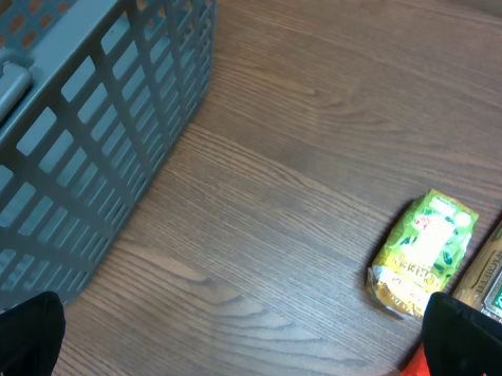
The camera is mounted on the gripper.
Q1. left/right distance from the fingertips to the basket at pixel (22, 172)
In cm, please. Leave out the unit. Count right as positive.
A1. -10.9

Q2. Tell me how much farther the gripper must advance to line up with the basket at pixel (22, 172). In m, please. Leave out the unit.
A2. 0.089

